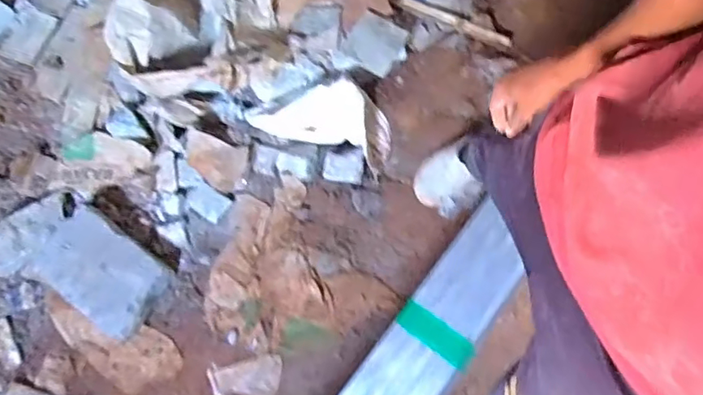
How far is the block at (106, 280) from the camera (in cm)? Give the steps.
Endpoints: (47, 236), (150, 313)
Real size ≈ 31.9 cm
Size in pixels = √((150 - 47)² + (313 - 236)²) = 129 px
Focal length ≈ 530 px
Depth = focal length · real size / size in pixels = 530 · 31.9 / 129 = 131.1 cm
